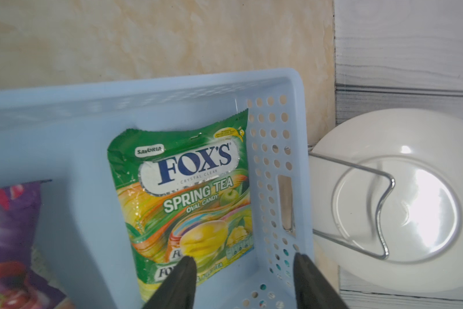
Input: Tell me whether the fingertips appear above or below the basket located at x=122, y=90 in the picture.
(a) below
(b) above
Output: (a)
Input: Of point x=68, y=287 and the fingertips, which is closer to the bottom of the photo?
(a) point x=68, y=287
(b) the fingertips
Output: (a)
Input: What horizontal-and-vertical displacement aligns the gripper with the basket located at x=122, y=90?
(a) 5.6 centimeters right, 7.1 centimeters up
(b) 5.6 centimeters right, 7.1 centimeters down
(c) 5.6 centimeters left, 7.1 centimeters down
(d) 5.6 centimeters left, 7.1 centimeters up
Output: (d)
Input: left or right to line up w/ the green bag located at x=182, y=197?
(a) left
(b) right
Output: (a)
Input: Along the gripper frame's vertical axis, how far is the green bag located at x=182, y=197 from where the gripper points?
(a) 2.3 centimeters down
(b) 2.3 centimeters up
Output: (a)
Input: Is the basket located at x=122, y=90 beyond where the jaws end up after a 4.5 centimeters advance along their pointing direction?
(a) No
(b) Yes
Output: (a)
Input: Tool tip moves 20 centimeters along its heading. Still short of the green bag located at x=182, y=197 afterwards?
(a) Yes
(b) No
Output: (b)
